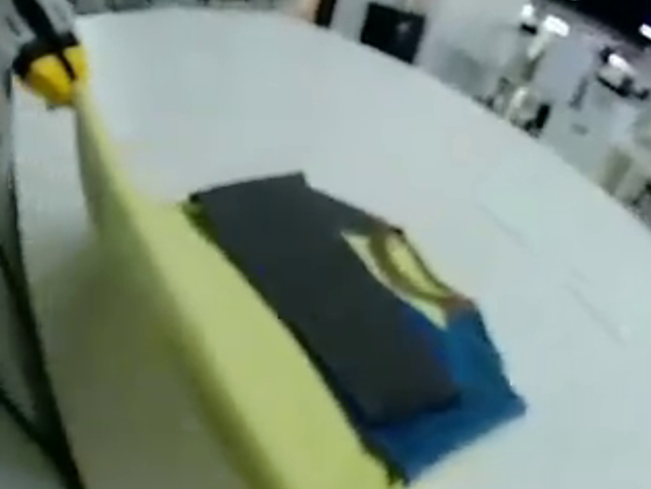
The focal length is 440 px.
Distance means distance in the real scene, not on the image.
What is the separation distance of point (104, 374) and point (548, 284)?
503 millimetres

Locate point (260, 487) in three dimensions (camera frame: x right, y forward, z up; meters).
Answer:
(-0.019, 0.111, -0.070)

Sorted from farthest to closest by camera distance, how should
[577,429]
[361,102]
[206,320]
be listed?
[361,102] > [577,429] > [206,320]

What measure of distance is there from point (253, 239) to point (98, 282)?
5.62 inches

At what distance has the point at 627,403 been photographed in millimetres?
375

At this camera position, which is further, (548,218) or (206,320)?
(548,218)

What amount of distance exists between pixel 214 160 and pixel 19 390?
37.0cm

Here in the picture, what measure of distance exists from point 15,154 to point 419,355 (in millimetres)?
543

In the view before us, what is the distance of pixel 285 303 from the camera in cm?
33.9

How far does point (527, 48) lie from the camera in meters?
2.428

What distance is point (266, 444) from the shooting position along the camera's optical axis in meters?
0.118

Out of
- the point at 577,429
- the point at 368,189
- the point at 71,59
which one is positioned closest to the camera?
the point at 71,59

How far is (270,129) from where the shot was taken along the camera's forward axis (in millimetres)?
648

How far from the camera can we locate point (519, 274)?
1.646 ft

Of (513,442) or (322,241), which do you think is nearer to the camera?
(513,442)

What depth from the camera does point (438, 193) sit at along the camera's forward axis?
2.009ft

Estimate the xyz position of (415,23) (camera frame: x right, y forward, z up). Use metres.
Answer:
(0.597, 2.576, 1.472)

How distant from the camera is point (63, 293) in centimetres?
30.7

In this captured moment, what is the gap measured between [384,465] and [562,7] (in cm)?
704.7

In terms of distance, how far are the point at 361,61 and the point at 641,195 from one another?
4.229 m

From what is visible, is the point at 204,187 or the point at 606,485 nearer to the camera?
the point at 606,485

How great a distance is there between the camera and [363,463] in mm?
242

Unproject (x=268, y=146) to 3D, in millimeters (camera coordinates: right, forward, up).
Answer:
(-77, 597, 139)
